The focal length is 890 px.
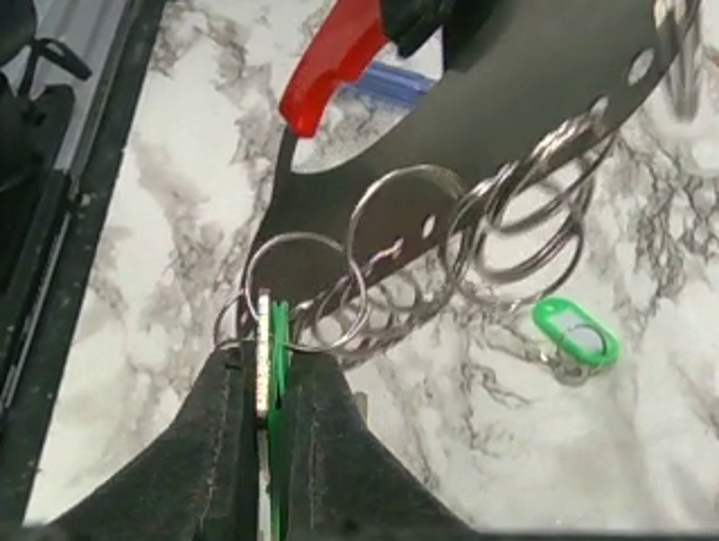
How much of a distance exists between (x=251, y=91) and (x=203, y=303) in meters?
0.200

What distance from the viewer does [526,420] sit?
0.389 meters

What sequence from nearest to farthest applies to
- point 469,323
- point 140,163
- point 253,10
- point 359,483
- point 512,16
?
point 359,483
point 512,16
point 469,323
point 140,163
point 253,10

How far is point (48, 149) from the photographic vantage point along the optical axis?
0.550m

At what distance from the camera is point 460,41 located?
16.5 cm

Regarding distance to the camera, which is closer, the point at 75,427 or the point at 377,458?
the point at 377,458

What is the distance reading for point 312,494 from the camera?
8.5 centimetres

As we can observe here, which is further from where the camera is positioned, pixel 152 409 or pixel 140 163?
pixel 140 163

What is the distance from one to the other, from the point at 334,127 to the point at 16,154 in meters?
0.193

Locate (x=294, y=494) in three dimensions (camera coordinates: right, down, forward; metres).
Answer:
(-0.006, 0.021, 0.084)

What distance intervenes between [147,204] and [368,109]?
0.155 meters

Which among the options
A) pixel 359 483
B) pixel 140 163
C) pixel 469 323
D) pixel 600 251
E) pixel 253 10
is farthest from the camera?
pixel 253 10

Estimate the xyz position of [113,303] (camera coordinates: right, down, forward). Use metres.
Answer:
(-0.129, 0.017, 0.458)

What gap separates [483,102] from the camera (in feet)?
0.500

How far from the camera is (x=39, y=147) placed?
54.7cm

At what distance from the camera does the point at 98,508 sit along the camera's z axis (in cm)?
8.2

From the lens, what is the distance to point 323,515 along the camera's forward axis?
0.259ft

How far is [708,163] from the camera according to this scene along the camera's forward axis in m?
0.509

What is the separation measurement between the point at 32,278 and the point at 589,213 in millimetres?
306

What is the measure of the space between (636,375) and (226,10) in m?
0.443

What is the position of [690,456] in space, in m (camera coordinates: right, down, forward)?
(0.136, 0.077, 0.371)

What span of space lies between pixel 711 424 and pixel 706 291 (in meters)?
0.081

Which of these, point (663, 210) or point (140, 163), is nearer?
point (663, 210)
